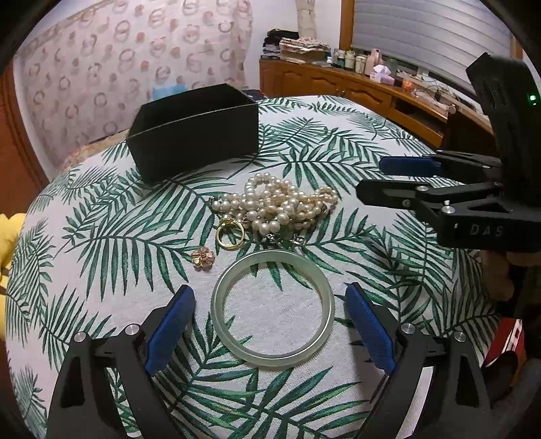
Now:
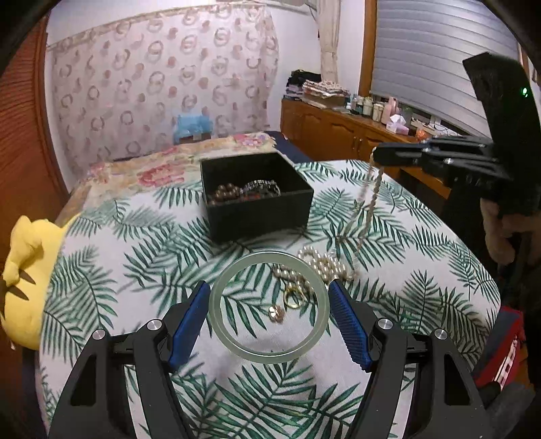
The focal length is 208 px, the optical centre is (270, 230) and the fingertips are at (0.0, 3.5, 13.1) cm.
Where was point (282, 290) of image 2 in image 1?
[215, 227]
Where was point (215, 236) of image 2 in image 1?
[145, 175]
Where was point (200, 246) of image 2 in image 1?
[131, 191]
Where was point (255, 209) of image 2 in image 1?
[183, 134]
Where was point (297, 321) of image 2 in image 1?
[232, 267]
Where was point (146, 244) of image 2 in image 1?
[85, 201]
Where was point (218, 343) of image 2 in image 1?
[130, 303]
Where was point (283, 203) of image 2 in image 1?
[217, 123]
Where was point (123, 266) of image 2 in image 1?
[62, 229]
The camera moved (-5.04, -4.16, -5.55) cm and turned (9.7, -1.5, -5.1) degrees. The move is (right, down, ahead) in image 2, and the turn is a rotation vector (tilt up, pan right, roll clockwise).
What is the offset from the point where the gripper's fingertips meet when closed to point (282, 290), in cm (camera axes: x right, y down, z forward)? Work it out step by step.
Same point in image 1: (215, 227)
Lens distortion: small
Without the rotation = (215, 227) rotated by (-9.7, 1.5, 5.1) degrees = (219, 258)
Shift in x = 219 - 282 = -63 px
Pixels from centre = 219 - 270 = -51 px
Depth = (focal length × move right - pixels from centre × move ahead) / shift = (208 × (-5.04) - (-51) × (-5.55)) / (-63) = (-1048.32 - 283.05) / (-63) = -1331.37 / (-63) = 21.1 cm
Right of the camera ≈ 1.3 cm
Down from the camera ≈ 6.3 cm
Offset = (right, down, depth) - fingertips = (1.3, 6.3, 21.1) - (0.0, 3.5, 13.1) = (1.3, 2.8, 8.0) cm
Would the fingertips close on that exact spot? no
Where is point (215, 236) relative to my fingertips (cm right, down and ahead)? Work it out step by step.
Same point in image 1: (145, 175)
Lens distortion: too large to triangulate
Depth ≈ 24.0 cm
Right of the camera = (x - centre x) × depth / focal length = (215 - 270) × 24.0 / 208 = -6.3 cm
Down from the camera = (y - centre y) × depth / focal length = (236 - 230) × 24.0 / 208 = 0.7 cm
Offset = (right, down, depth) - fingertips = (-6.3, 0.7, 24.0) - (0.0, 3.5, 13.1) = (-6.3, -2.8, 10.9) cm
Would the fingertips close on that exact spot? no
